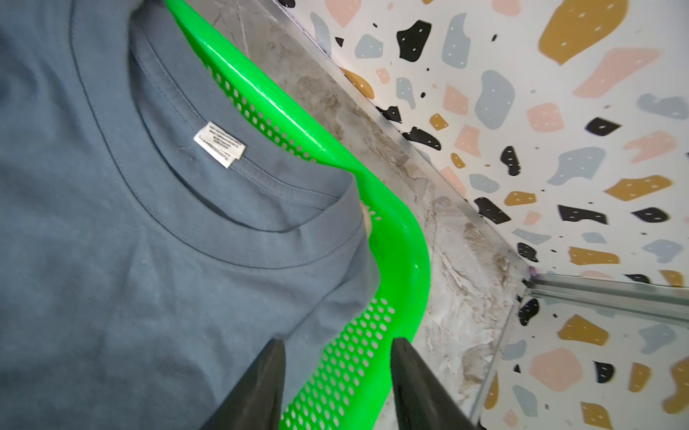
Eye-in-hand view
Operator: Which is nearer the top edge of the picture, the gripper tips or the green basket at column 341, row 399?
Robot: the gripper tips
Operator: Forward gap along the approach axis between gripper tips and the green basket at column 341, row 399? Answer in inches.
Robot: 1.5 inches
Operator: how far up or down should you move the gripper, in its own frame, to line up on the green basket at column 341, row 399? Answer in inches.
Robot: down: 4.1 inches
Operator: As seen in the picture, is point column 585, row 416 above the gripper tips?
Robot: no
